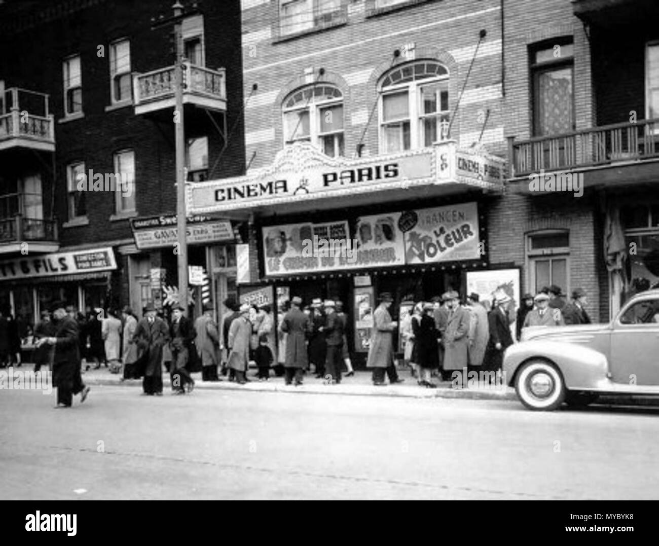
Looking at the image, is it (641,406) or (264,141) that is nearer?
(641,406)

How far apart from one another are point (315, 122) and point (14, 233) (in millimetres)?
12158

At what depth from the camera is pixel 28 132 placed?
91.6ft

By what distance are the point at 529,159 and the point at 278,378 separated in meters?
7.55

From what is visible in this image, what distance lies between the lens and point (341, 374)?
63.2ft

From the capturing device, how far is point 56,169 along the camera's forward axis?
2867cm

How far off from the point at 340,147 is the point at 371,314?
442 centimetres

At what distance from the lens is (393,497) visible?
6867mm

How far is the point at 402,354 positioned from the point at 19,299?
643 inches

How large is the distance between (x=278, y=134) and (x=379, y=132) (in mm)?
3243

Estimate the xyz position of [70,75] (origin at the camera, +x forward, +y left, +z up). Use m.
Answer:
(28.62, 8.79, 6.70)

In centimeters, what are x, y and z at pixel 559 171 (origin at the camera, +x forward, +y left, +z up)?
(1666, -454, 200)

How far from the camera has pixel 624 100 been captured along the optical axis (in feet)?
56.3

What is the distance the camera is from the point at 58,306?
1423 centimetres

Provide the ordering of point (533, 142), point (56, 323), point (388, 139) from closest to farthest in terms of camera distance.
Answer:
1. point (56, 323)
2. point (533, 142)
3. point (388, 139)

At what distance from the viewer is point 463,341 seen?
615 inches

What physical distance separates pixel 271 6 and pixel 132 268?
9.25 m

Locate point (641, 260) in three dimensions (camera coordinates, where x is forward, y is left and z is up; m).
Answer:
(17.09, -6.32, 0.25)

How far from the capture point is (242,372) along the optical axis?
18.1 metres

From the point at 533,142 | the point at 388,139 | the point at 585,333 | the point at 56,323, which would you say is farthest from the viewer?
the point at 388,139

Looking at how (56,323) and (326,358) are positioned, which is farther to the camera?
(326,358)

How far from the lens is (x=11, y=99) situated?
30266 millimetres

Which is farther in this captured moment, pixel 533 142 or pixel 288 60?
pixel 288 60
